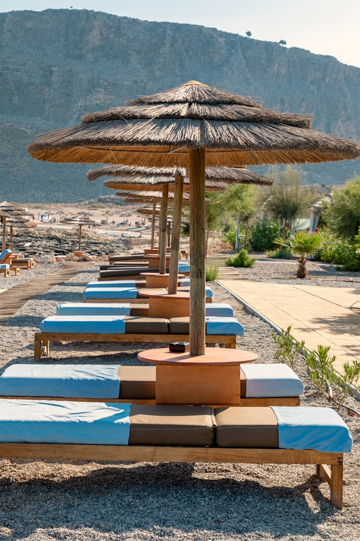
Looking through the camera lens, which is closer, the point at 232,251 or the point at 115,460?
the point at 115,460

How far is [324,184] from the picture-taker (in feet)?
258

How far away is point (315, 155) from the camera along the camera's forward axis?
425cm

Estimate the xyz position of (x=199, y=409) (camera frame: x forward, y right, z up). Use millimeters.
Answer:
(3617, 114, -804)

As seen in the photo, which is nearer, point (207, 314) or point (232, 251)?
point (207, 314)

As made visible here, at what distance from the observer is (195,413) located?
352cm

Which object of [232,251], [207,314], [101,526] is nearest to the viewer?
[101,526]

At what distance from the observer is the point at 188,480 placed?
3531 mm

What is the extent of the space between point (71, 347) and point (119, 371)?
9.70 ft

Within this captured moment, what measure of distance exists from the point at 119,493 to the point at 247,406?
1.01 metres

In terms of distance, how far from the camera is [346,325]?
27.2 feet

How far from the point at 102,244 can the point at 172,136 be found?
3614cm

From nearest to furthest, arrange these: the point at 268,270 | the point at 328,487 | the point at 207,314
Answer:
1. the point at 328,487
2. the point at 207,314
3. the point at 268,270

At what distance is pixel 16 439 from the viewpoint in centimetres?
317

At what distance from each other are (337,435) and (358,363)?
7.38 feet

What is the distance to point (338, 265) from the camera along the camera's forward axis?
1904 centimetres

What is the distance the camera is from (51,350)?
6681mm

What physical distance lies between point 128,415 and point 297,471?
3.64 feet

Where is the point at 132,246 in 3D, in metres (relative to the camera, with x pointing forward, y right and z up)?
(39.86, -3.10, 1.59)

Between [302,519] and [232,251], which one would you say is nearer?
[302,519]

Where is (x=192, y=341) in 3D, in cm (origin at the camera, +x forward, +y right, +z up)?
(397, 8, -45)

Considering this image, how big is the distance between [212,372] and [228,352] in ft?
1.40

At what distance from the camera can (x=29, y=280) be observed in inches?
609
